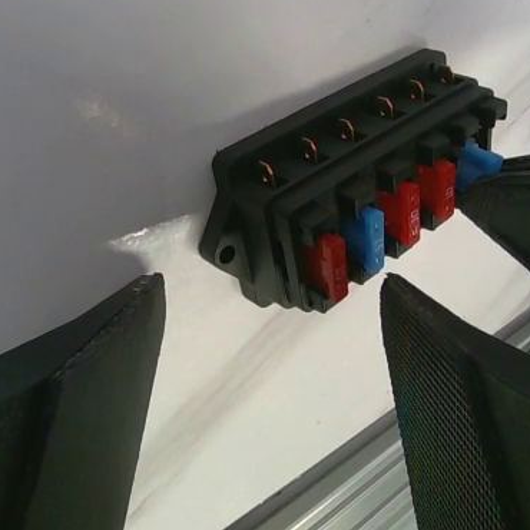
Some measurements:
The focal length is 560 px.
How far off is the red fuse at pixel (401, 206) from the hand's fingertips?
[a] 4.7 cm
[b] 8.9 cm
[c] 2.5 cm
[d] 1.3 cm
a
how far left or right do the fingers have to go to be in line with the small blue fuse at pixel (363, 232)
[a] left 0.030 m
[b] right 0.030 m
b
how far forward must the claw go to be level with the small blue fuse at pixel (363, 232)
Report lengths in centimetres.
0.9 cm.
